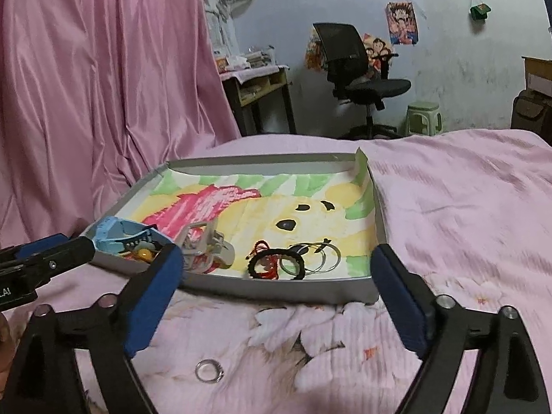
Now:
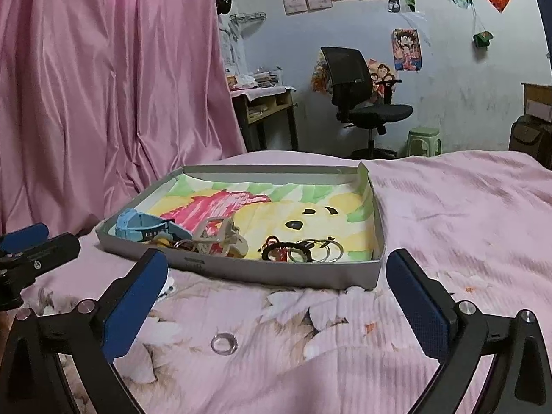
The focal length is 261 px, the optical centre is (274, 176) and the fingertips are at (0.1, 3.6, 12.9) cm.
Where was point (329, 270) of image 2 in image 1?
[324, 286]
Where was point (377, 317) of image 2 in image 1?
[378, 340]
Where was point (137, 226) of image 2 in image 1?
[117, 236]
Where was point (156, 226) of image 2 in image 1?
[138, 235]
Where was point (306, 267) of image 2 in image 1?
[297, 283]
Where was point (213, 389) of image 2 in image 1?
out of view
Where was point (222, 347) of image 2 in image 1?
[208, 375]
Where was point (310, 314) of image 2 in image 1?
[302, 339]
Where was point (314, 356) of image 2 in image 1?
[305, 387]
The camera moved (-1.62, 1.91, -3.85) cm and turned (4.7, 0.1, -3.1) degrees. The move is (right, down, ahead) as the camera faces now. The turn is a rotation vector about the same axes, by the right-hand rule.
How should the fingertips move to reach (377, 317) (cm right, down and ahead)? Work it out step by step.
Match in image 1: (378, 340)
Lens distortion: too large to triangulate
Depth ≈ 18.0 cm
Right of the camera ≈ 8.5 cm
Down from the camera ≈ 11.6 cm
Offset = (right, down, depth) - fingertips = (8.5, 11.6, 18.0) - (0.1, 3.6, 12.9) = (8.4, 8.0, 5.1) cm
Between the fingers? no
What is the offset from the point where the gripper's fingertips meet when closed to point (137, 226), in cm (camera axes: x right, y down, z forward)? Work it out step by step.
Match in image 1: (117, 236)
Lens distortion: too large to triangulate
Depth ≈ 31.8 cm
Right of the camera ≈ -18.9 cm
Down from the camera ≈ 6.8 cm
Offset = (right, down, depth) - fingertips = (-18.9, 6.8, 31.8) - (0.1, 3.6, 12.9) = (-19.0, 3.2, 18.9) cm
Between the fingers? no
